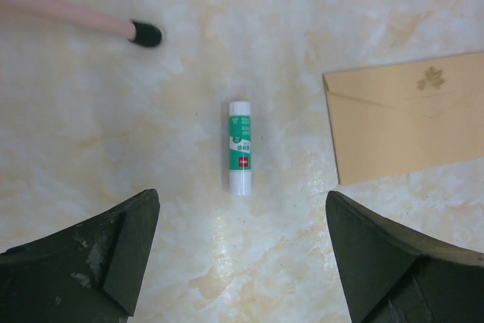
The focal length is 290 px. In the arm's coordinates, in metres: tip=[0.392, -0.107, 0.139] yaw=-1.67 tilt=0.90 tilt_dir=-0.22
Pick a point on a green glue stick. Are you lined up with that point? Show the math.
Green glue stick: at (240, 107)
Spot straight below the gripper: (221, 185)
Error right in the image ≈ 0.014 m
Error up in the image ≈ 0.070 m
Image right, in the arm's axes = (cos(yaw), sin(yaw)) = (cos(-1.67), sin(-1.67)) = (-0.099, -0.995)
Image up, in the arm's axes = (-sin(yaw), cos(yaw)) = (0.995, -0.099)
Move = error right × image right + error up × image up = 0.014 × (-0.099, -0.995) + 0.070 × (0.995, -0.099) = (0.068, -0.021) m
New position = tip + move = (0.392, -0.107) + (0.068, -0.021) = (0.460, -0.128) m
Length of the move = √(0.068² + (-0.021)²) = 0.071 m
Lined up (within 0.02 m)? 0.071 ≥ 0.02, so no
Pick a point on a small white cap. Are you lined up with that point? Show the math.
Small white cap: at (240, 177)
Spot straight below the gripper: (221, 185)
Error right in the image ≈ 0.015 m
Error up in the image ≈ 0.008 m
Image right, in the arm's axes = (cos(yaw), sin(yaw)) = (cos(-1.67), sin(-1.67)) = (-0.099, -0.995)
Image up, in the arm's axes = (-sin(yaw), cos(yaw)) = (0.995, -0.099)
Move = error right × image right + error up × image up = 0.015 × (-0.099, -0.995) + 0.008 × (0.995, -0.099) = (0.006, -0.016) m
New position = tip + move = (0.392, -0.107) + (0.006, -0.016) = (0.398, -0.123) m
Length of the move = √(0.006² + (-0.016)²) = 0.017 m
Lined up (within 0.02 m)? 0.017 < 0.02, so yes
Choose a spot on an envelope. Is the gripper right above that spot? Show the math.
Envelope: at (426, 114)
Spot straight below the gripper: (221, 185)
Error right in the image ≈ 0.212 m
Error up in the image ≈ 0.071 m
Image right, in the arm's axes = (cos(yaw), sin(yaw)) = (cos(-1.67), sin(-1.67)) = (-0.099, -0.995)
Image up, in the arm's axes = (-sin(yaw), cos(yaw)) = (0.995, -0.099)
Move = error right × image right + error up × image up = 0.212 × (-0.099, -0.995) + 0.071 × (0.995, -0.099) = (0.050, -0.218) m
New position = tip + move = (0.392, -0.107) + (0.050, -0.218) = (0.442, -0.325) m
Length of the move = √(0.050² + (-0.218)²) = 0.224 m
Lined up (within 0.02 m)? 0.224 ≥ 0.02, so no
